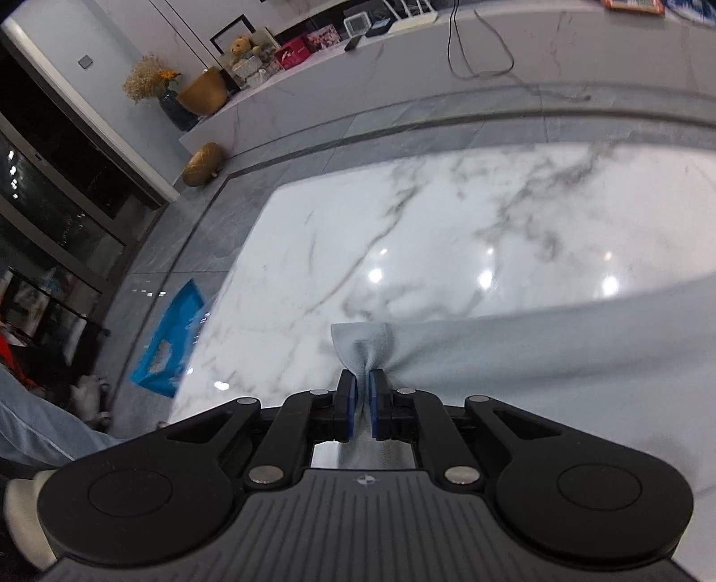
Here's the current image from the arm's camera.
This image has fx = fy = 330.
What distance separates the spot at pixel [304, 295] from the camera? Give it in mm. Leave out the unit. 287
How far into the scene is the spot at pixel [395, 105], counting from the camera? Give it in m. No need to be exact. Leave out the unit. 1.22
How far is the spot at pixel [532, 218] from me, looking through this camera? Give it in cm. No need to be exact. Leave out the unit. 22
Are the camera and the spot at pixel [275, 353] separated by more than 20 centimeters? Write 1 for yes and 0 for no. 1
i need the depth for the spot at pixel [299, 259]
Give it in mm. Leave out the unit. 317
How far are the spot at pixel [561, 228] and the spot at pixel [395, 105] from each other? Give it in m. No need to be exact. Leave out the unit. 1.25
